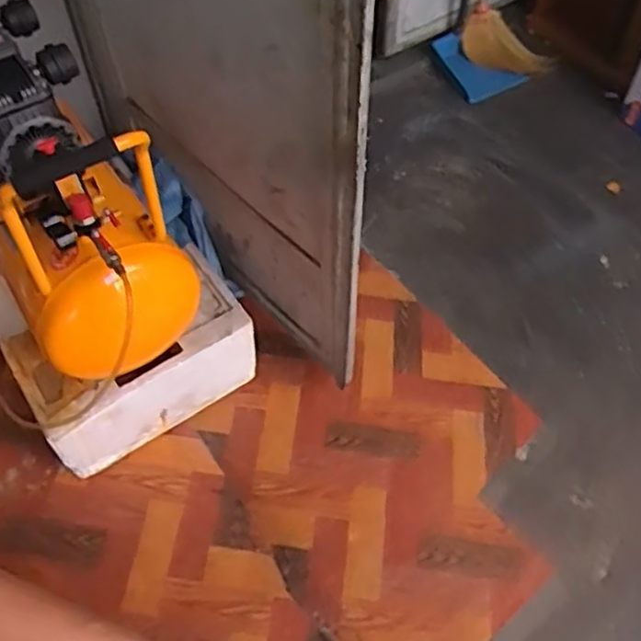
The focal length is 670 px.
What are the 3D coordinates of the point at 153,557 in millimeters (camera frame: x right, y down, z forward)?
(-343, 482, 1440)

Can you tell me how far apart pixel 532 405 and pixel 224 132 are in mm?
982

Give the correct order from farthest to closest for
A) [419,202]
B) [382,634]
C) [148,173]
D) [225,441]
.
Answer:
[419,202], [225,441], [382,634], [148,173]

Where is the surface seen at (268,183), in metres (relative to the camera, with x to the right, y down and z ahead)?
(-0.099, -0.264, 1.270)

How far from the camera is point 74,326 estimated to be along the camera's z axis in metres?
1.198

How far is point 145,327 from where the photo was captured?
132.3cm

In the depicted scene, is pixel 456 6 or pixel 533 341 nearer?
pixel 533 341

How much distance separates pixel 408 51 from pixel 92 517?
1979mm

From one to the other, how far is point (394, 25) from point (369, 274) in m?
1.069

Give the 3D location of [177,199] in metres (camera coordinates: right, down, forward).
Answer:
(-0.352, -0.302, 1.644)

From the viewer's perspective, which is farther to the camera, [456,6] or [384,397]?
[456,6]

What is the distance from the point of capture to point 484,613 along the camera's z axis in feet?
4.569

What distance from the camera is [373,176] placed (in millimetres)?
2139

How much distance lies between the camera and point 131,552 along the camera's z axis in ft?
4.765

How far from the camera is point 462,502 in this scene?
4.921 feet

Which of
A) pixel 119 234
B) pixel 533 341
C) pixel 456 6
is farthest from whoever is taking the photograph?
pixel 456 6

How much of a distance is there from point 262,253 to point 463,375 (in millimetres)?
589

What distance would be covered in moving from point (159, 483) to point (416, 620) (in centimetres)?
60.8

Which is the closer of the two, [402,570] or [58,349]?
[58,349]

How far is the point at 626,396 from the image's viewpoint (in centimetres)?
165.8

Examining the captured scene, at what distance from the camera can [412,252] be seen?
1995 millimetres

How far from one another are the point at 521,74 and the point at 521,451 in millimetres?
1563

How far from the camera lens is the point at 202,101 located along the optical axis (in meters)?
1.351
